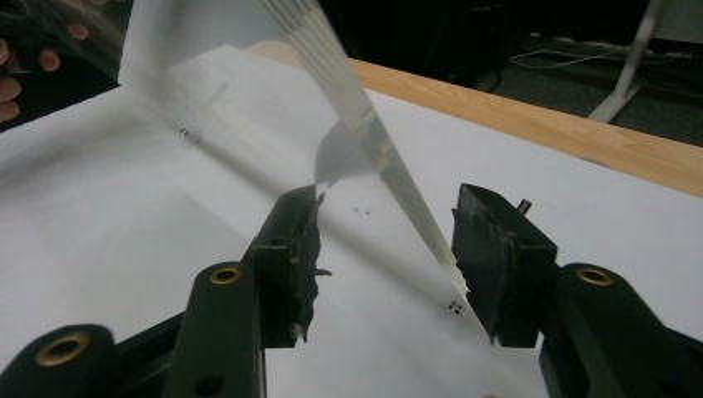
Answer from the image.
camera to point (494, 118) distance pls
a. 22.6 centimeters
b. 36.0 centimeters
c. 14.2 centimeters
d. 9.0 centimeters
b. 36.0 centimeters
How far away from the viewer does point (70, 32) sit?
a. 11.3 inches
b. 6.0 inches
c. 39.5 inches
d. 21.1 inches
a. 11.3 inches
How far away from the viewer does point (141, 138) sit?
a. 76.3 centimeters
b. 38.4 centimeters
b. 38.4 centimeters
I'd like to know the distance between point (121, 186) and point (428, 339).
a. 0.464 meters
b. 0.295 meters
b. 0.295 meters
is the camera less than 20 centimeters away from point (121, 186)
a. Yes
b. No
b. No
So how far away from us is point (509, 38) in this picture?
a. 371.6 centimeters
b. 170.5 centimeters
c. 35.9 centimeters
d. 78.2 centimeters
b. 170.5 centimeters
